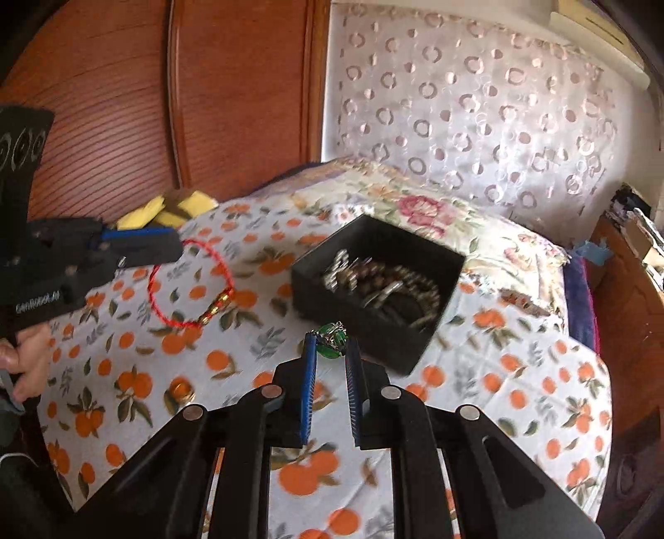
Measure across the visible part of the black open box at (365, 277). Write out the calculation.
Actual span: about 13.2 cm
Edges: (313, 248), (440, 320)
Span in pixels = sqrt((440 - 313)^2 + (320 - 248)^2) = 146 px
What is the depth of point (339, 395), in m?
0.186
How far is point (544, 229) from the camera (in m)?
1.418
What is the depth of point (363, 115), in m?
1.817
